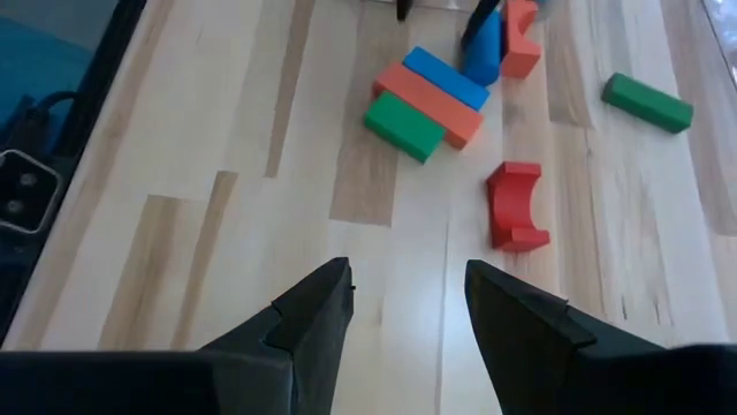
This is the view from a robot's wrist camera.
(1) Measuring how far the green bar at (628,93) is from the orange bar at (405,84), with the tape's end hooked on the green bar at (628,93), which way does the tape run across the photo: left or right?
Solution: Left.
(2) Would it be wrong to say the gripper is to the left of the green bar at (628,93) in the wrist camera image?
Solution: No.
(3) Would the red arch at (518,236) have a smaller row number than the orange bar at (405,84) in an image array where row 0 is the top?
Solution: No.
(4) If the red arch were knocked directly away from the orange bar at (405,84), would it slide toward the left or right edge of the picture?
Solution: Right.
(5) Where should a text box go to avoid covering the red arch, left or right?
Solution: Left.
